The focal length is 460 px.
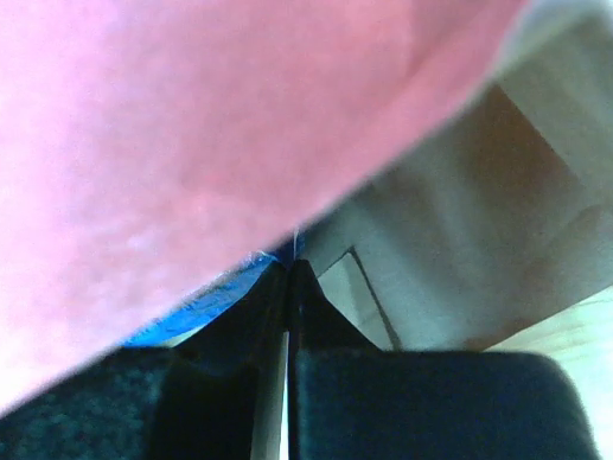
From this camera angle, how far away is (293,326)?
9.5 centimetres

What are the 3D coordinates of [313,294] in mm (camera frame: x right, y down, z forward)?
(2, 15, 111)

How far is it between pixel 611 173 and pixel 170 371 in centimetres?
12.6

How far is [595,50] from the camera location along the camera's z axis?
121 millimetres

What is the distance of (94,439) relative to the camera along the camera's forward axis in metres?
0.030

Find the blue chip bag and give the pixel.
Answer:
(214, 299)

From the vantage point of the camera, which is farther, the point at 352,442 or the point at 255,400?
the point at 255,400

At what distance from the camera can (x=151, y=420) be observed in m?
0.031

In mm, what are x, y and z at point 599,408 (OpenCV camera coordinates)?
(77, 47, 121)

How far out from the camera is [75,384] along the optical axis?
33mm

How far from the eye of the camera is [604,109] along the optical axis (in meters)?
0.119

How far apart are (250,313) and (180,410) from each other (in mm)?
61

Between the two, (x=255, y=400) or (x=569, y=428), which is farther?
(x=255, y=400)

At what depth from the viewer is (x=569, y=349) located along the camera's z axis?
125mm

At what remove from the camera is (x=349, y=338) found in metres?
0.085
